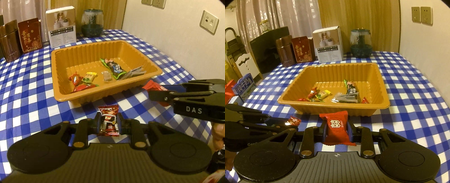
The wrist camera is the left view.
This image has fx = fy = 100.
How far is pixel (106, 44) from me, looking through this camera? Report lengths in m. ~0.350 m
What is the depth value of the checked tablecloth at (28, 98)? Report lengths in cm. ~22.2 cm
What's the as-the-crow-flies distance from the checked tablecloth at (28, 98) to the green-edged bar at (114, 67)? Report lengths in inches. ~10.6 in
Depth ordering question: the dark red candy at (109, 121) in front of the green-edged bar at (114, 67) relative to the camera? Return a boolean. true
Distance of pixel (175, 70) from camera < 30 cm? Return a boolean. false
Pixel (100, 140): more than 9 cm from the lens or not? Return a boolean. true
